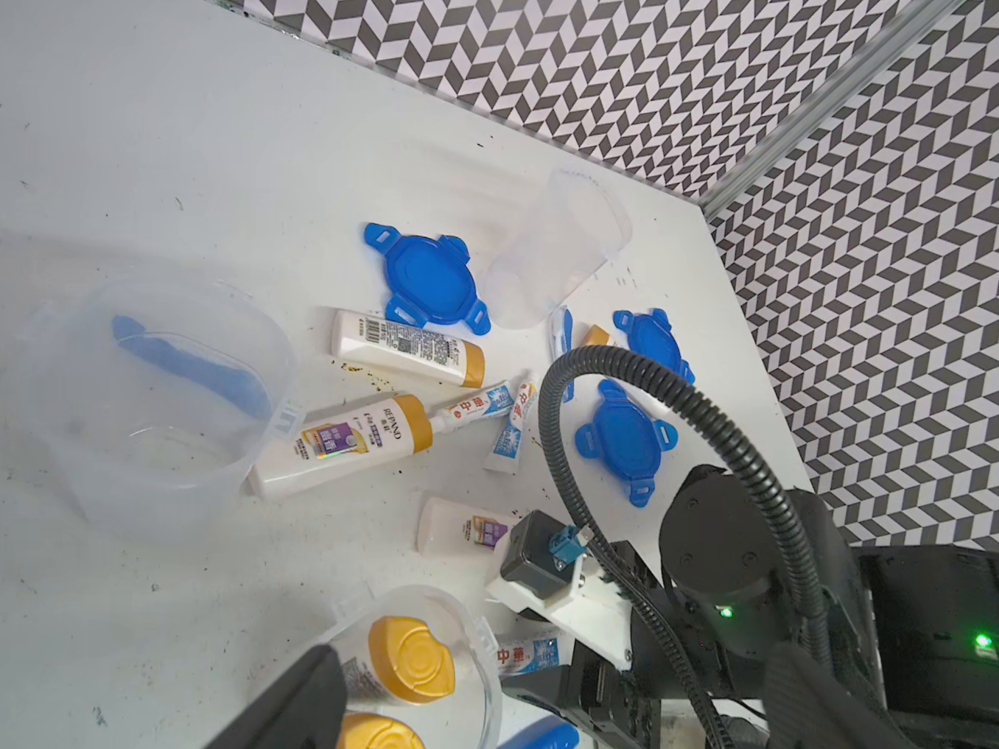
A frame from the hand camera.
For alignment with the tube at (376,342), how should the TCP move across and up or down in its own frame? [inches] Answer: left by 4.6, then down by 2.3
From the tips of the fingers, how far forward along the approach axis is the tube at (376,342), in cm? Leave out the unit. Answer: 28.5
